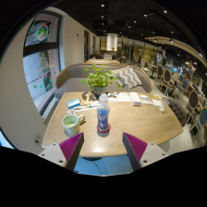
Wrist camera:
From the camera's viewpoint, the closer of the green leafy plant at 98,79 and the spot at 71,49 is the green leafy plant at 98,79.
Between the spot at 104,108 and the spot at 54,152, the more distant from the lens is the spot at 104,108.
Straight-line distance, the green leafy plant at 98,79 to the spot at 87,84: 80.2 cm.
How much farther the spot at 121,142 is than the spot at 97,154 from the camera: 5.9 cm.
